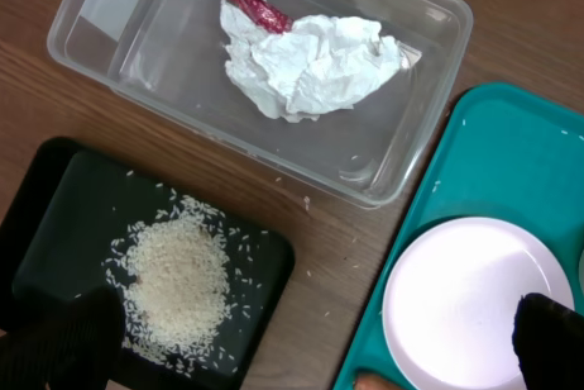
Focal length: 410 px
- Relative to my fingertips, how far to the side is the black tray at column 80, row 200, in centimeters? Roughly is fine. Tell me briefly.
- 25cm left or so.
- State the distance between the gripper fingertips and the white plate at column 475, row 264. Give it in centimeters. Roughly is fine. Tell me briefly.
- 36cm from the fingertips.
- tcp to the black tray along the approach axis, how far
Give it in centimeters. Roughly is fine. Tell me briefly.
- 29cm along the approach axis.
